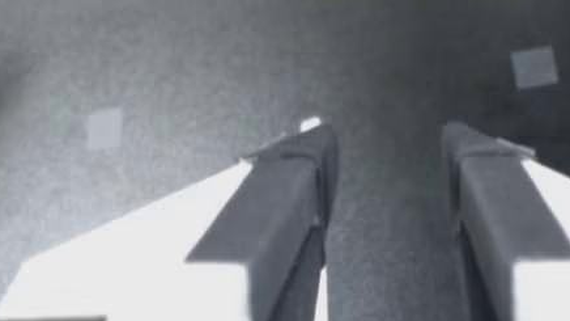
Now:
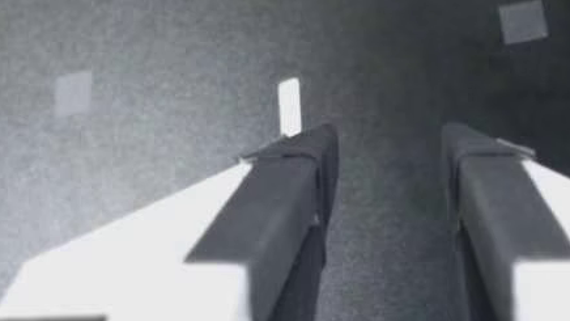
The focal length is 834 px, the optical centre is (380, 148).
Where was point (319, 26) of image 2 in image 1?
[340, 69]
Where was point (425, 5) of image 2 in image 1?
[441, 51]
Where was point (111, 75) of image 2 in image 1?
[141, 112]
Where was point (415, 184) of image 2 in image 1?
[430, 221]
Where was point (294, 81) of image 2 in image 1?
[315, 120]
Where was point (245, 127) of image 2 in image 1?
hidden
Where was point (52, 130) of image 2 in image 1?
[84, 164]
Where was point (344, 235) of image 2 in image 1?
[362, 269]
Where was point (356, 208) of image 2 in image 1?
[374, 244]
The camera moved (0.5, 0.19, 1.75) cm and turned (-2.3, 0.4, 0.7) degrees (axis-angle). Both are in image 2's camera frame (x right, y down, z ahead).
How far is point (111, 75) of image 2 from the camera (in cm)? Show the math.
In image 1: (141, 112)
Lens distortion: small
Corrected for the turn = (141, 112) rotated by (2.3, -0.4, -0.7) degrees = (133, 81)
Disparity in x = 133 - 111 = 22 px
Pixels from centre = 133 - 380 = -247 px
Depth = (focal length * move right - pixels from centre * move ahead) / disparity = (834 * 0.5 - (-247) * 1.75) / 22 = (417 - (-432.25)) / 22 = 849.25 / 22 = 38.6 cm
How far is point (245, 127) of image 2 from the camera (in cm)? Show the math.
In image 1: hidden, so can't triangulate
Estimated depth ≈ 37.3 cm
